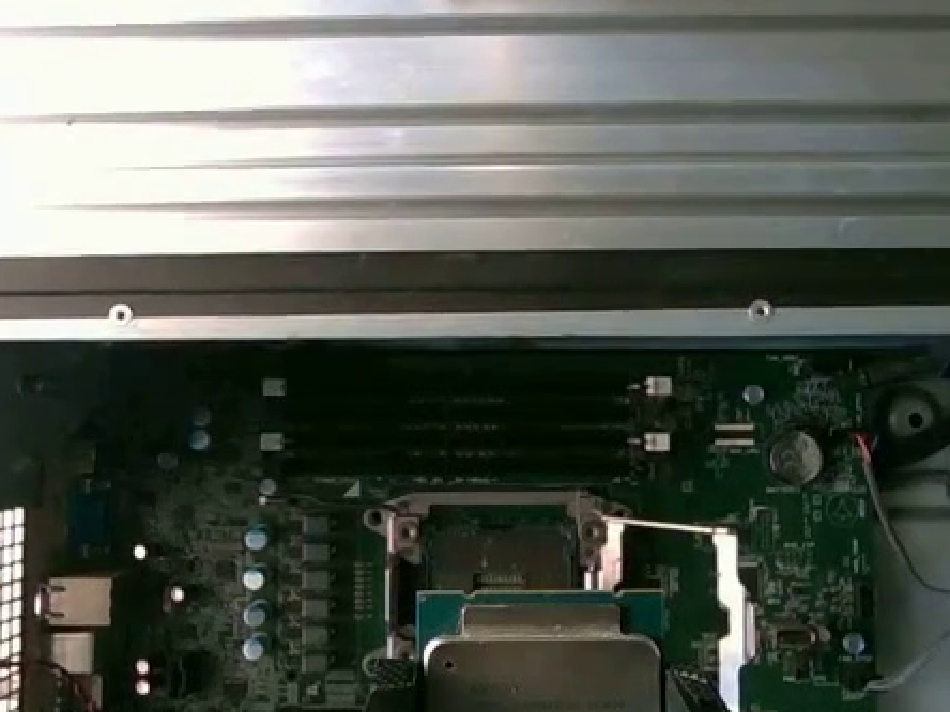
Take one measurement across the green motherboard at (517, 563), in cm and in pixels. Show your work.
Actual span ≈ 30.5 cm
Opposite edges: (68, 552), (872, 572)
Apparent span = √((872 - 68)² + (572 - 552)²) = 804 px
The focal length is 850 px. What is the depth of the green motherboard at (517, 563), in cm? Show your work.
Depth = focal length × actual span / apparent span = 850 × 30.5 / 804 = 32.2 cm
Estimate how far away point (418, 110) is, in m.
0.361
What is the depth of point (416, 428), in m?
0.327
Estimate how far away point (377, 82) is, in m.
0.362
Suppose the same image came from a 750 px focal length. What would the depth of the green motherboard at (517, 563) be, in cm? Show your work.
Depth = focal length × actual span / apparent span = 750 × 30.5 / 804 = 28.5 cm
